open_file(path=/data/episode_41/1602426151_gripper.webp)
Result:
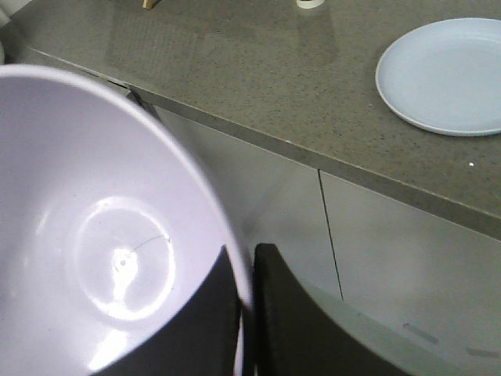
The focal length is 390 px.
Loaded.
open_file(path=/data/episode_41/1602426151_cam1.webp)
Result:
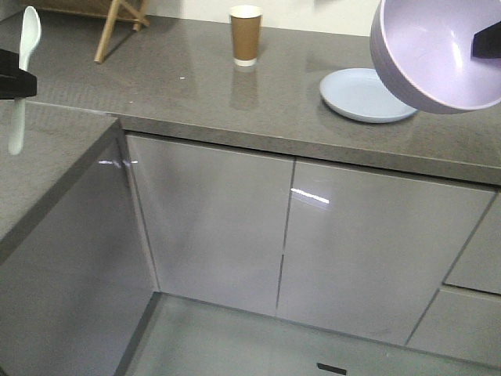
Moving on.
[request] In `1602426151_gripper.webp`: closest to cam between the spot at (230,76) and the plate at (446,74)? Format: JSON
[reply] {"answer": "plate at (446,74)"}
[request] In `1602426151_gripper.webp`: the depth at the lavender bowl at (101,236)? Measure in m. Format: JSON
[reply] {"answer_m": 0.167}
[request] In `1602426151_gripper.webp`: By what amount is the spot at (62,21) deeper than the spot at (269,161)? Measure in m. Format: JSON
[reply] {"answer_m": 0.344}
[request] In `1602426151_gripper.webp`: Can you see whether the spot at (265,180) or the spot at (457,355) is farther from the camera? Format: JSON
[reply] {"answer": "spot at (457,355)"}
